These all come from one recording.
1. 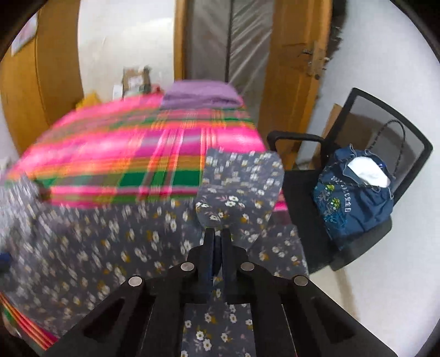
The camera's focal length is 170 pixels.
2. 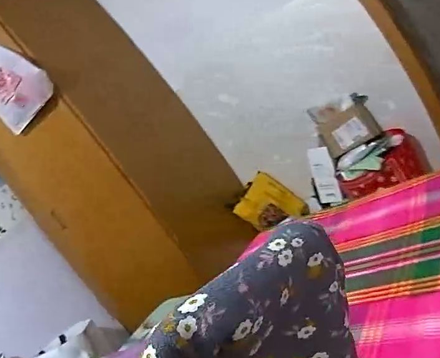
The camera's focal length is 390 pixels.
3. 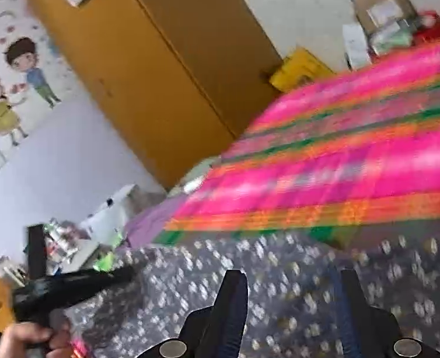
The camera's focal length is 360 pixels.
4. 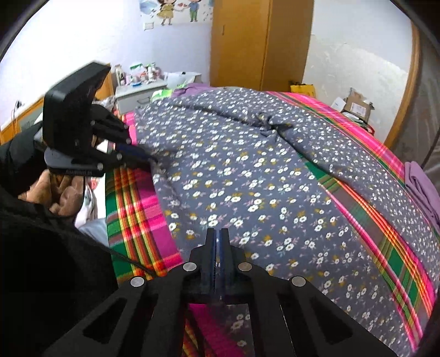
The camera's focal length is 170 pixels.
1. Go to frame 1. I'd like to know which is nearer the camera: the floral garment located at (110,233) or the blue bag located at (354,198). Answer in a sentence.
Of the floral garment located at (110,233) and the blue bag located at (354,198), the camera is closer to the floral garment.
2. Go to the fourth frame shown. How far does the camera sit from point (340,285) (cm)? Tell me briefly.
Point (340,285) sits 11.2 cm from the camera.
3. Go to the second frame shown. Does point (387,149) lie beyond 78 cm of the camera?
Yes
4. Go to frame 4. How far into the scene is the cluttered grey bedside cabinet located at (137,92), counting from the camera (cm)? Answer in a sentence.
The estimated depth of the cluttered grey bedside cabinet located at (137,92) from the camera is 97.8 cm.
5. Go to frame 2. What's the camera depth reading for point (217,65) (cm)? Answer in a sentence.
The distance from the camera to point (217,65) comes out to 166.6 cm.
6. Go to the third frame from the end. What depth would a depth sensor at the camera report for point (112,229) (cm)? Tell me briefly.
Measured from the camera, point (112,229) is 150.2 cm away.
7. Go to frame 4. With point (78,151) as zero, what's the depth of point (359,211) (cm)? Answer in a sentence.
Seen from the camera, point (359,211) lies further off than point (78,151) by about 4.1 cm.
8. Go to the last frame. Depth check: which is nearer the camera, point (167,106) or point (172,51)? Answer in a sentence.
Of point (167,106) and point (172,51), the lower depth value goes to point (167,106).
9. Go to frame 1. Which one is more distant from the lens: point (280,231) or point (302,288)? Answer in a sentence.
Between point (302,288) and point (280,231), the one that lies farther from the camera is point (280,231).
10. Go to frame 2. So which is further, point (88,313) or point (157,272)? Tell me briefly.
For point (88,313) versus point (157,272), the deeper object is point (88,313).
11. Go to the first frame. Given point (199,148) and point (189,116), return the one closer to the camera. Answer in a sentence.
Comparing point (199,148) and point (189,116), the smaller distance from the camera belongs to point (199,148).
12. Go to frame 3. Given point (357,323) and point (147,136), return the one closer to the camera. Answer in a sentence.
From the camera's viewpoint, the closer of point (357,323) and point (147,136) is point (357,323).
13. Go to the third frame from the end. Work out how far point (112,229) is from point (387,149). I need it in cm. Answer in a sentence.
A string stretched from point (112,229) to point (387,149) would measure 109.7 cm.
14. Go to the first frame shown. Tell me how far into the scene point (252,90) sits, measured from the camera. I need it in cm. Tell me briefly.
Point (252,90) appears at a camera distance of 151.8 cm.
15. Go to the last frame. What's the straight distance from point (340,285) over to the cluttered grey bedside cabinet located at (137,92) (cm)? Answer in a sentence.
The actual distance between point (340,285) and the cluttered grey bedside cabinet located at (137,92) is close to 136.6 cm.
